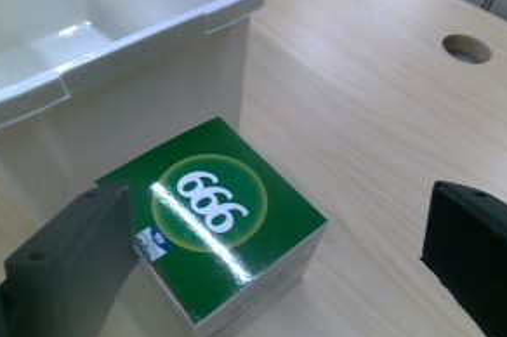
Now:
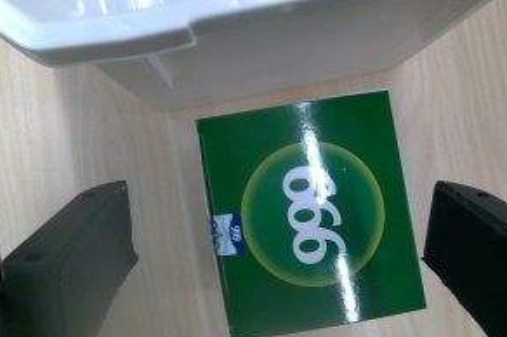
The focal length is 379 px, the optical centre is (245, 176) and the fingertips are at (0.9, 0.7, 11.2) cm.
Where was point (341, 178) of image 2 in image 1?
[218, 170]
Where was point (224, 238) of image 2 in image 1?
[151, 246]
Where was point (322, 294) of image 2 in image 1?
[247, 248]
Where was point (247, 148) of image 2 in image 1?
[141, 181]
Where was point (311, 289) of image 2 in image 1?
[236, 248]
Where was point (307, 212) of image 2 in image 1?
[205, 200]
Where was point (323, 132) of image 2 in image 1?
[192, 150]
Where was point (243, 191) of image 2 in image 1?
[151, 207]
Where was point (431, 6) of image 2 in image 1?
[206, 48]
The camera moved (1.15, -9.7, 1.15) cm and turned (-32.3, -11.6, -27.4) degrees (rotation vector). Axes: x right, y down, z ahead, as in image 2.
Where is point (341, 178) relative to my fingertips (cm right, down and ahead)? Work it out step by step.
In image 1: (218, 170)
Lens distortion: small
Corrected for the turn = (218, 170) rotated by (32.3, 11.6, 27.4) degrees = (362, -59)
Disparity in y = -59 - 178 = -237 px
Pixels from centre = -59 - 176 = -235 px
Depth = (focal length * move down - pixels from centre * move ahead) / disparity = (379 * (-9.7) - (-235) * 1.15) / (-237) = (-3676.3 - (-270.25)) / (-237) = -3406.05 / (-237) = 14.4 cm
Right of the camera = (x - centre x) * depth / focal length = (341 - 245) * 14.4 / 379 = 3.6 cm
Down from the camera = (y - centre y) * depth / focal length = (178 - 176) * 14.4 / 379 = 0.1 cm
Offset = (right, down, depth) - fingertips = (3.6, 0.1, 14.4) - (0.9, 0.7, 11.2) = (2.7, -0.6, 3.2) cm
Between the fingers? no
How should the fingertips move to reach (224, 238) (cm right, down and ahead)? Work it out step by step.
In image 1: (151, 246)
Lens distortion: small
Corrected for the turn = (151, 246) rotated by (32.3, 11.6, 27.4) degrees = (255, -4)
Disparity in y = -4 - 238 = -242 px
Pixels from centre = -4 - 176 = -180 px
Depth = (focal length * move down - pixels from centre * move ahead) / disparity = (379 * (-9.7) - (-180) * 1.15) / (-242) = (-3676.3 - (-207)) / (-242) = -3469.3 / (-242) = 14.3 cm
Right of the camera = (x - centre x) * depth / focal length = (224 - 245) * 14.3 / 379 = -0.8 cm
Down from the camera = (y - centre y) * depth / focal length = (238 - 176) * 14.3 / 379 = 2.3 cm
Offset = (right, down, depth) - fingertips = (-0.8, 2.3, 14.3) - (0.9, 0.7, 11.2) = (-1.7, 1.6, 3.1) cm
Between the fingers? no
